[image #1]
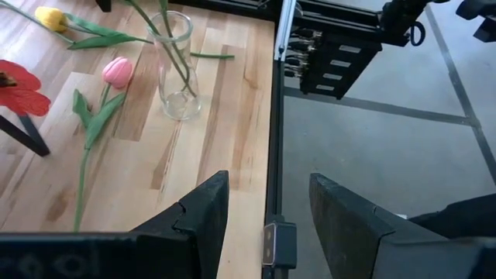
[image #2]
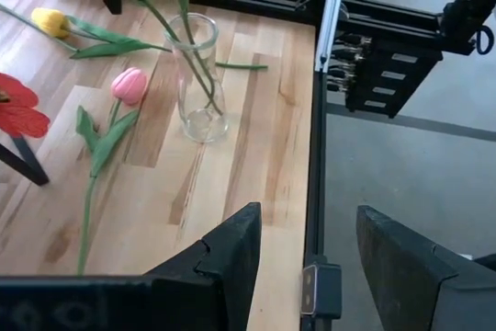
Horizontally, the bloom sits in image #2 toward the left.
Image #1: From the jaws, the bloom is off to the left as seen in the photo.
